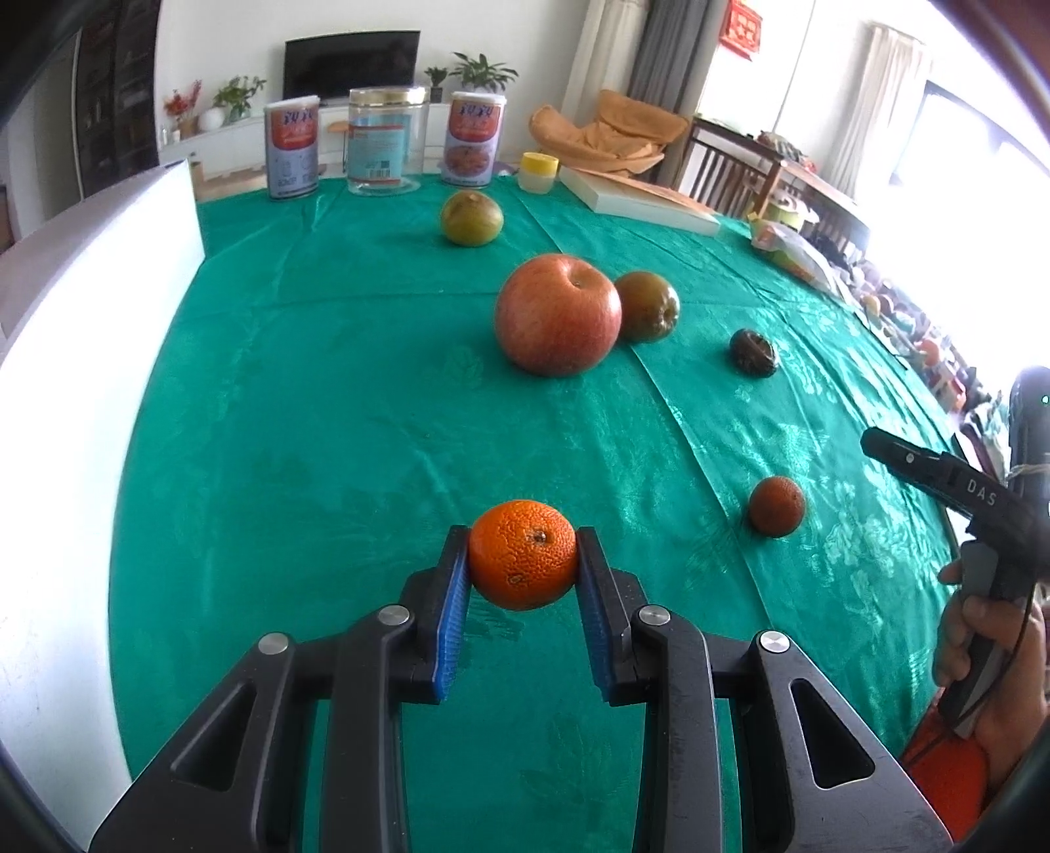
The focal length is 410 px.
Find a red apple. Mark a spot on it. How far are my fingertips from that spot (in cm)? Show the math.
Where the fingertips would meet: pixel (519, 541), depth ~ 13.1 cm
Red apple: pixel (556, 306), depth ~ 18.7 cm
Ahead = object depth - fingertip depth = 18.7 - 13.1 = 5.6 cm
Right of the fingertips ~ 1.7 cm
Down from the fingertips ~ -9.6 cm
Total distance = sqrt(ahead**2 + right**2 + down**2) = sqrt(5.6**2 + 1.7**2 + (-9.6)**2) = 11.2 cm
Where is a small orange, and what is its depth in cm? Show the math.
Position in the image: (523, 543)
Opposite edges: (468, 555), (577, 555)
Span in pixels = 577 - 468 = 109 px
Physical span ~ 2.9 cm
Distance from the camera = focal length * physical span / span in pixels = 410 * 2.9 / 109 = 10.9 cm
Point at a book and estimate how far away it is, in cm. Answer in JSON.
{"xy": [607, 193], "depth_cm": 42.5}
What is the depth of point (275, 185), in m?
0.331
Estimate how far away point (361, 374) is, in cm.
20.1
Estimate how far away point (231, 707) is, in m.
0.045
